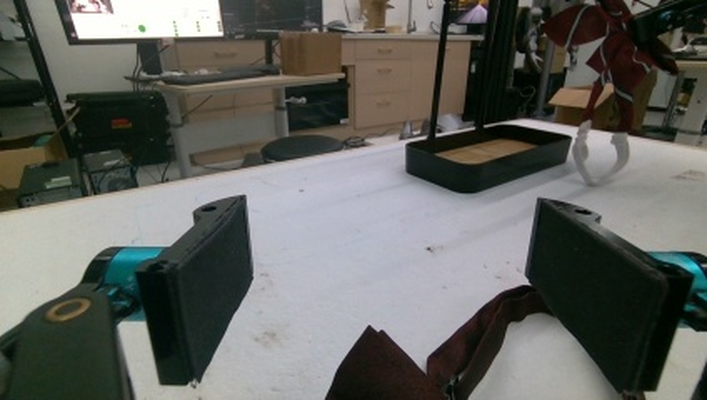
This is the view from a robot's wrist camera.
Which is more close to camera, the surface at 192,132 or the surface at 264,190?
the surface at 264,190
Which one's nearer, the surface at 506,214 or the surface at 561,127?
the surface at 506,214
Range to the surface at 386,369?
about 12 centimeters
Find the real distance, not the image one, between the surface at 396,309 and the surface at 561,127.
about 57 centimeters
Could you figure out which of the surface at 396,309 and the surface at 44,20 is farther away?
the surface at 44,20
